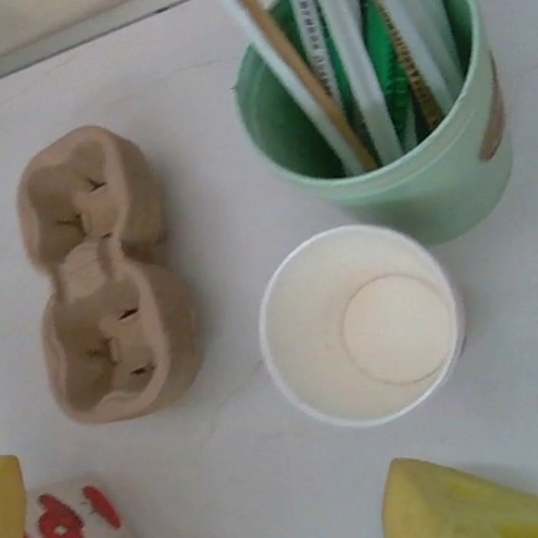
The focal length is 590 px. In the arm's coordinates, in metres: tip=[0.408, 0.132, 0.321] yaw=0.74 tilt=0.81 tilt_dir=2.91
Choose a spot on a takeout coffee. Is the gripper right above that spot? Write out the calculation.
Takeout coffee: pixel (360, 324)
Going straight down, the gripper lands at: (459, 407)
Error right in the image ~ -0.044 m
Error up in the image ~ 0.048 m
Image right, in the arm's axes = (cos(yaw), sin(yaw)) = (cos(0.74), sin(0.74)) = (0.738, 0.674)
Image up, in the arm's axes = (-sin(yaw), cos(yaw)) = (-0.674, 0.738)
Move = error right * image right + error up * image up = -0.044 * (0.738, 0.674) + 0.048 * (-0.674, 0.738) = (-0.065, 0.006) m
New position = tip + move = (0.408, 0.132) + (-0.065, 0.006) = (0.343, 0.138) m
Length of the move = sqrt((-0.065)**2 + 0.006**2) = 0.065 m
Lined up (within 0.02 m)? 0.065 >= 0.02, so no
